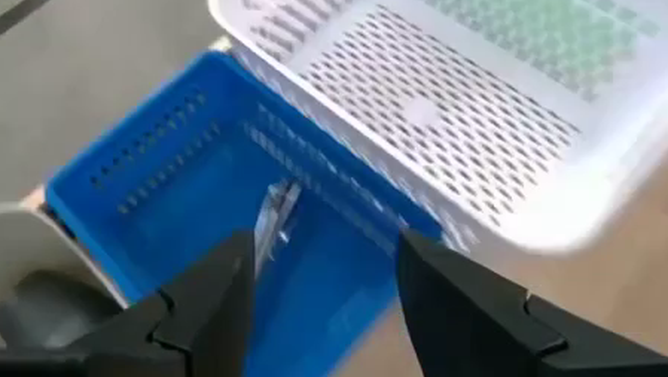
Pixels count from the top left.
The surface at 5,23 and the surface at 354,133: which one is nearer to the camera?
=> the surface at 354,133
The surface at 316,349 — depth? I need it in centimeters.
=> 23.9 cm
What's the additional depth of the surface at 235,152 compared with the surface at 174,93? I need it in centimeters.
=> 4.3 cm
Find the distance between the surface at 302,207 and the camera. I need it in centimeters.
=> 26.8 cm
